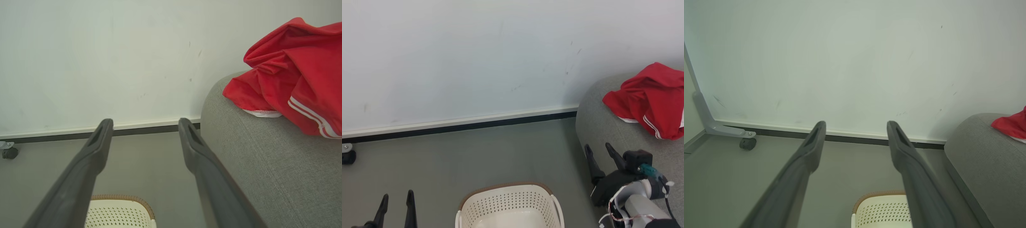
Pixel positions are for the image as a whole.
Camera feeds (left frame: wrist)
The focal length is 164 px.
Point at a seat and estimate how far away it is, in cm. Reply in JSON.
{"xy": [273, 173], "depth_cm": 23.2}
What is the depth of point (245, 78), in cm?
31.7
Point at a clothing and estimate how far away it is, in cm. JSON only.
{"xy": [307, 79], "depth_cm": 19.5}
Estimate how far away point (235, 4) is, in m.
0.448
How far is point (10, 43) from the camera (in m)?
0.545
